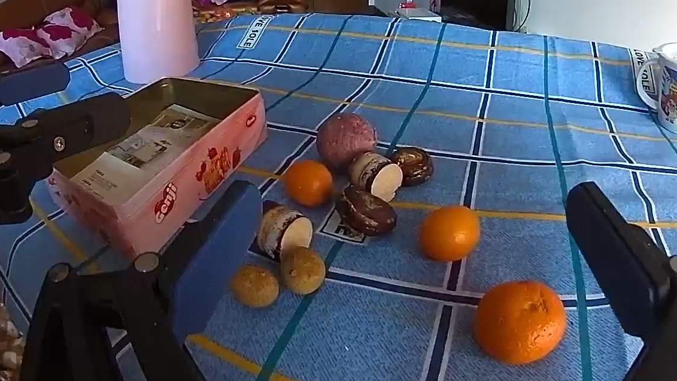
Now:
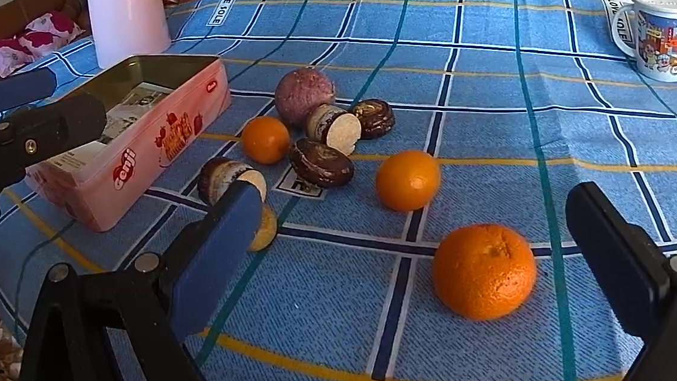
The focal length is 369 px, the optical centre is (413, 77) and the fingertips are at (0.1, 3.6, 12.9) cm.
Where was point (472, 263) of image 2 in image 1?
[514, 318]
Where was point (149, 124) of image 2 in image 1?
[191, 160]
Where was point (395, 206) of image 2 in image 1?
[436, 256]
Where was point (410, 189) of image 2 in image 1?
[454, 243]
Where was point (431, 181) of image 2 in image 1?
[473, 236]
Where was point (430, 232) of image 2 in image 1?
[469, 282]
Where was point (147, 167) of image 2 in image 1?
[187, 200]
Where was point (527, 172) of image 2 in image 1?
[556, 227]
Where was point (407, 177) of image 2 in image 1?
[452, 232]
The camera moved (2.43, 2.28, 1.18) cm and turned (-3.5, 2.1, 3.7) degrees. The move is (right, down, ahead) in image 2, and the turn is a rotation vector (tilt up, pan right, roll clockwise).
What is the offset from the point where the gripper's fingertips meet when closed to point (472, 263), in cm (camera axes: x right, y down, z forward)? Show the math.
In image 1: (514, 318)
Lens distortion: too large to triangulate
Depth: about 13.5 cm
Right of the camera: about 2.4 cm
Down from the camera: about 7.6 cm
From the fingertips = (right, down, depth) - fingertips = (2.4, 7.6, 13.5) - (0.1, 3.6, 12.9) = (2.3, 4.0, 0.6) cm
Between the fingers? no
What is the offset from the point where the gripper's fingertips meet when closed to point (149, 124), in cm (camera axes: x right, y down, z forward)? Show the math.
In image 1: (191, 160)
Lens distortion: too large to triangulate
Depth: about 21.6 cm
Right of the camera: about -19.2 cm
Down from the camera: about 3.4 cm
From the fingertips = (right, down, depth) - fingertips = (-19.2, 3.4, 21.6) - (0.1, 3.6, 12.9) = (-19.3, -0.2, 8.7) cm
Between the fingers? no
